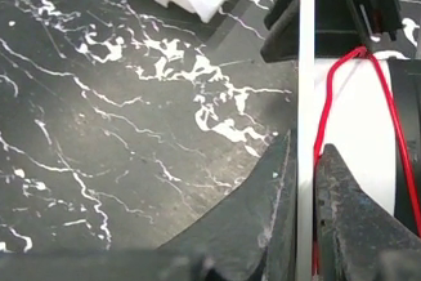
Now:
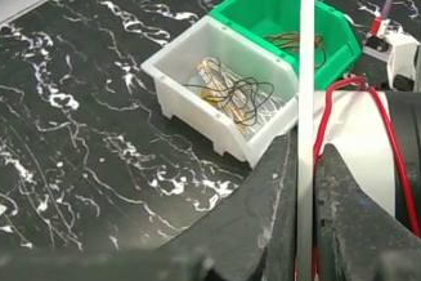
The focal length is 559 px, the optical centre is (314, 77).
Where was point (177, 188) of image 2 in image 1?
[112, 53]
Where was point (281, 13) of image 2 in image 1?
out of view
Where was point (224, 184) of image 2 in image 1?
[172, 44]
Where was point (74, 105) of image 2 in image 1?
out of view
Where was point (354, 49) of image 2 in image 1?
out of view
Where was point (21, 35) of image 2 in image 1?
out of view
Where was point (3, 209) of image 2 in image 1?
out of view
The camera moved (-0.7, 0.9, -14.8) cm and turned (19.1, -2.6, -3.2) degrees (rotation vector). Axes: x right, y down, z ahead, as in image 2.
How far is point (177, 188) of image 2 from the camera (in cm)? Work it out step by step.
Match in image 1: (112, 53)
Lens distortion: small
Corrected for the turn = (112, 53) rotated by (-19.1, 2.6, 3.2) degrees = (130, 232)
Shift in x = 130 - 177 = -47 px
Pixels from centre = 130 - 314 = -184 px
Depth = (focal length * move right - pixels from centre * move ahead) / shift = (559 * (-0.7) - (-184) * (-14.8)) / (-47) = (-391.3 - 2723.2) / (-47) = -3114.5 / (-47) = 66.3 cm
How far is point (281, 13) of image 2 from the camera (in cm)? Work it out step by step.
Match in image 1: out of view, so can't triangulate
Depth by eye ≈ 83.0 cm
